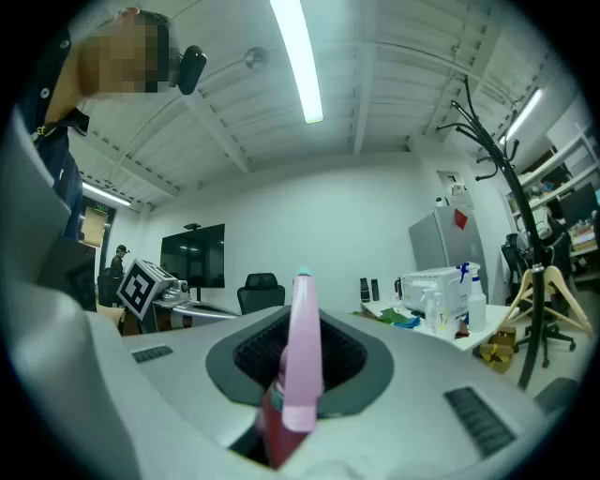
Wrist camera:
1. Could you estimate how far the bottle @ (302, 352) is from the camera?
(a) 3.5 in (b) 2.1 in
(b) 2.1 in
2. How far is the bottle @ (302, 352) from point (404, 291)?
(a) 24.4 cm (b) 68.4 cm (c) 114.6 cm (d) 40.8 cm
(c) 114.6 cm
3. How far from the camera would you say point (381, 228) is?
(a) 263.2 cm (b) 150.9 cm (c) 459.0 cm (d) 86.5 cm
(b) 150.9 cm
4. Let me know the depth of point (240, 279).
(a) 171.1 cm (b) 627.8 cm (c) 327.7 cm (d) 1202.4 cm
(a) 171.1 cm
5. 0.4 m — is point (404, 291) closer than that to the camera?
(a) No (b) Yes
(a) No
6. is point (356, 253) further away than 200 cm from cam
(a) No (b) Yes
(a) No
